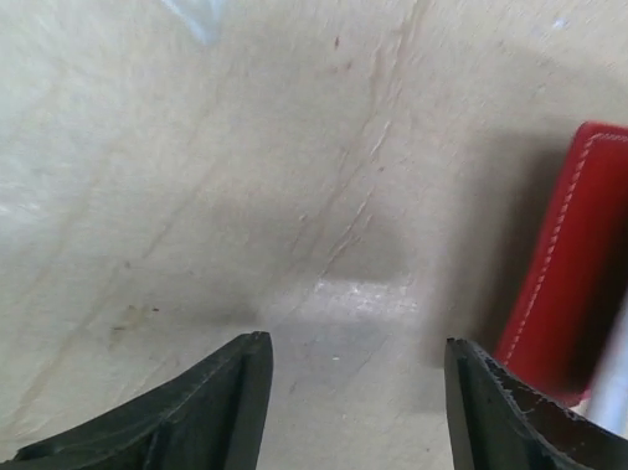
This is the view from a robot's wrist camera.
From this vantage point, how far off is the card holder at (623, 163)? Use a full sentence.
Relative to the camera, the card holder sits at a depth of 0.170 meters.

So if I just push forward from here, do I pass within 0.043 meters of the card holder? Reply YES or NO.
NO

